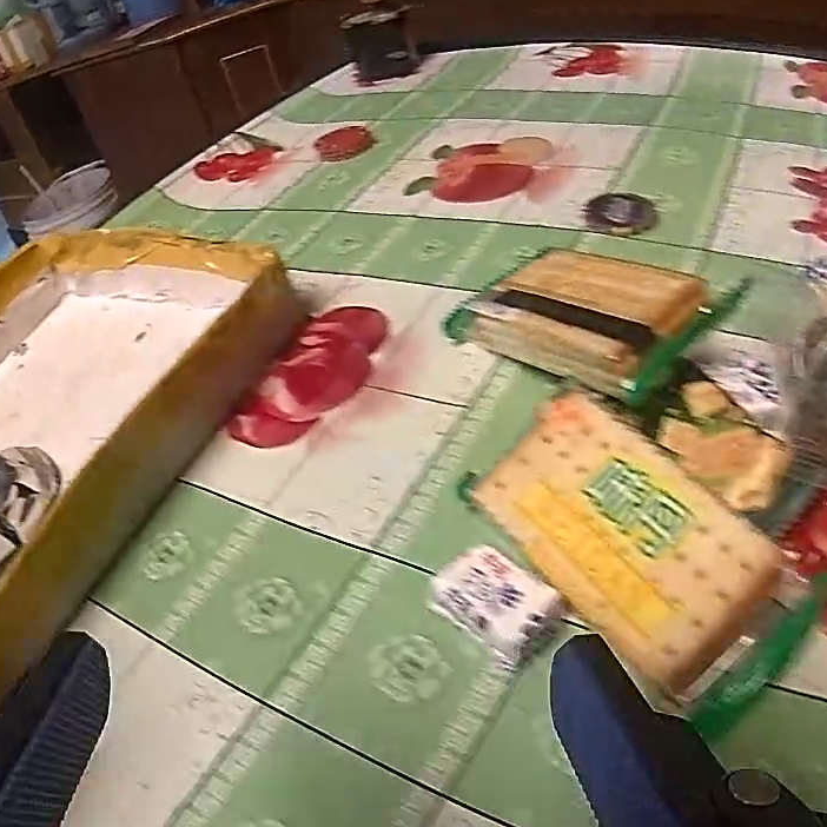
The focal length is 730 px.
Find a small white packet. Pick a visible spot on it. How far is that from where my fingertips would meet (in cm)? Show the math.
Where the fingertips would meet: pixel (332, 651), depth ≈ 12.9 cm
Small white packet: pixel (497, 602), depth ≈ 18.4 cm
Ahead = object depth − fingertip depth = 18.4 − 12.9 = 5.5 cm
Right of the fingertips ≈ 4.4 cm
Down from the fingertips ≈ 0.3 cm
Straight-line distance = √(ahead² + right² + down²) = √(5.5² + 4.4² + 0.3²) = 7.0 cm
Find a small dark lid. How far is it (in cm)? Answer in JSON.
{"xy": [624, 214], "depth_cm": 31.4}
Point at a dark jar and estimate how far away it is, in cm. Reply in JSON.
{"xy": [381, 42], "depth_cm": 54.4}
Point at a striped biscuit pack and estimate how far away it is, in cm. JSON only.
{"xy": [597, 319], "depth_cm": 21.4}
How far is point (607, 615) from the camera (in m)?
0.17
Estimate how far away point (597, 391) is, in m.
0.21
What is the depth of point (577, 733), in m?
0.10
